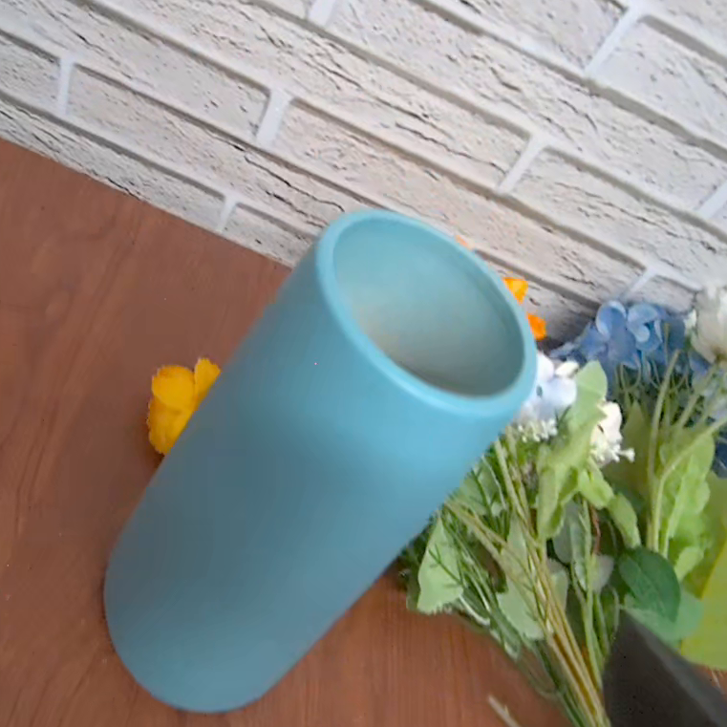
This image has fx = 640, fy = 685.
Input: I'm curious how wide the teal vase is. Give it in cm. Leave out the unit.
Output: 7.5
Input: Report the depth value at the teal vase. Give it in cm. Leave out the unit.
Output: 15.8
